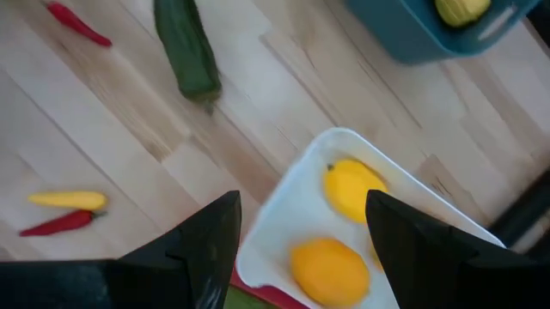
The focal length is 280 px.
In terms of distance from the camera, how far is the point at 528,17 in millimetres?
308

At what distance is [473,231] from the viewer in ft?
0.77

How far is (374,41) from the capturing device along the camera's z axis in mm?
292

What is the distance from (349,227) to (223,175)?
0.14 meters

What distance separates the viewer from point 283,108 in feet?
0.93

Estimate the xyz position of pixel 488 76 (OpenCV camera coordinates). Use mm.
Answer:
(233, -90, 308)

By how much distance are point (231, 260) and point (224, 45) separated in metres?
0.24

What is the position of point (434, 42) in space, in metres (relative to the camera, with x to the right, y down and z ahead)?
(0.121, -0.090, 0.217)

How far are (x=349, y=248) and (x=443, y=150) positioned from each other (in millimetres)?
153

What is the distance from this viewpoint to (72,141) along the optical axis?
0.26m

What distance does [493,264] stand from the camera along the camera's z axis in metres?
0.06

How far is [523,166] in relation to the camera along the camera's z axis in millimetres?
317

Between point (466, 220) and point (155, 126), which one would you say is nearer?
point (466, 220)

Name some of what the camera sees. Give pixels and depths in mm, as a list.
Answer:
- white bin (284, 206): 282 mm

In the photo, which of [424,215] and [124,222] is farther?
[124,222]

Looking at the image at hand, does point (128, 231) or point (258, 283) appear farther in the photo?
point (128, 231)

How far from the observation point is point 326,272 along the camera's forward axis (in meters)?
0.24

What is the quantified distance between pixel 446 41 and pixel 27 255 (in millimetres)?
463
